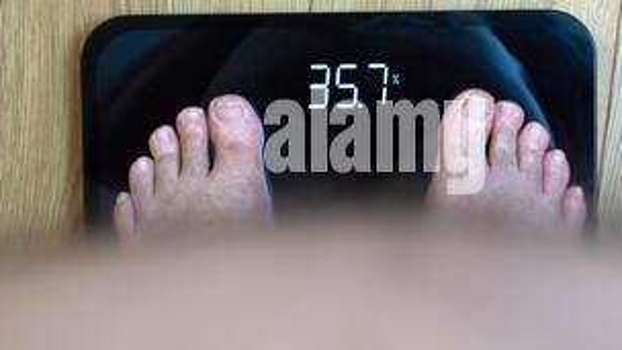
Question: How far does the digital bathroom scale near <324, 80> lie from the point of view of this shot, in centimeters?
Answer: about 84.4 centimeters

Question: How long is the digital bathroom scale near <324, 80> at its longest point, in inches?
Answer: about 11.8 inches

